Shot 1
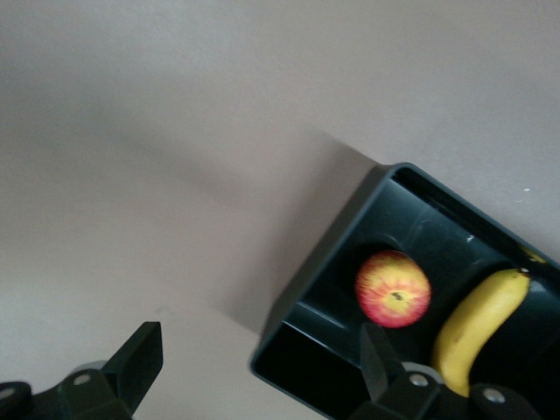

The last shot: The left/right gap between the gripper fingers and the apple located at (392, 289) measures 116 mm right.
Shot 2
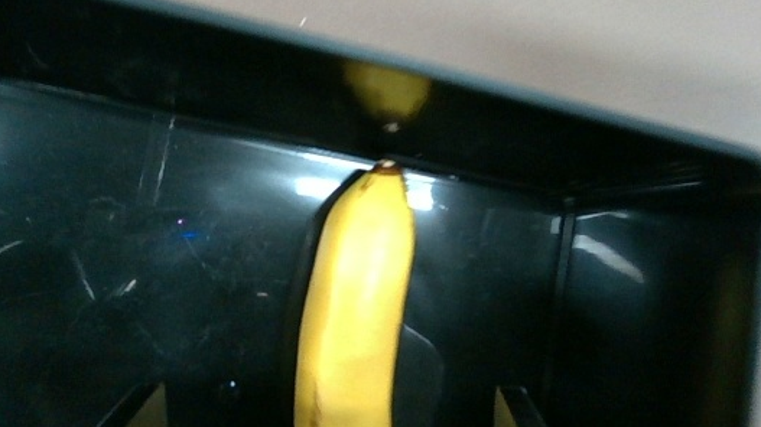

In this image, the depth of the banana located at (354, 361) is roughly 206 mm.
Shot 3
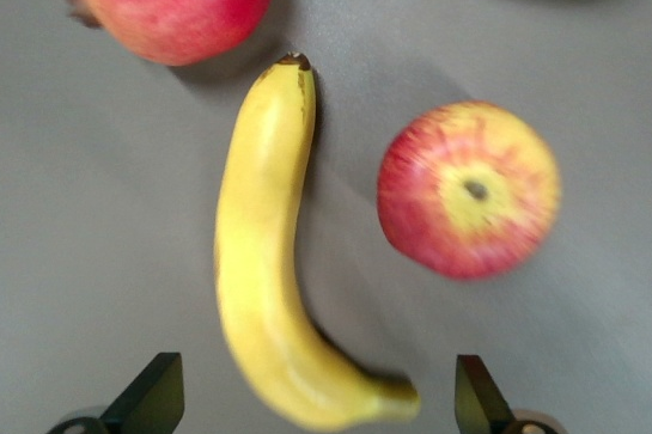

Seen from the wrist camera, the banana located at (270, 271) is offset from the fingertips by 26 mm left.
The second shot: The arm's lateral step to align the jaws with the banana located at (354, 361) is 6 mm right.
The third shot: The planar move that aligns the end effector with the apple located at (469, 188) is 56 mm right and 67 mm up.
